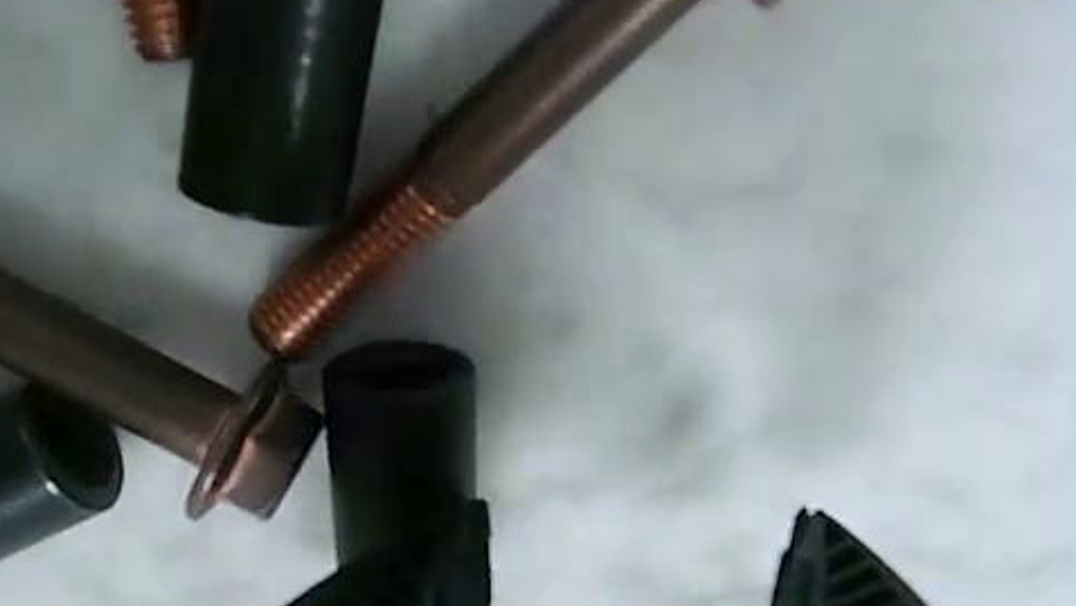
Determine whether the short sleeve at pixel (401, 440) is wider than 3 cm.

No.

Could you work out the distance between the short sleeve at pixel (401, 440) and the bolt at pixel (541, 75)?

Roughly 4.2 cm.

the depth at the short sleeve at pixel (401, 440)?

It's roughly 11.4 cm from the lens.

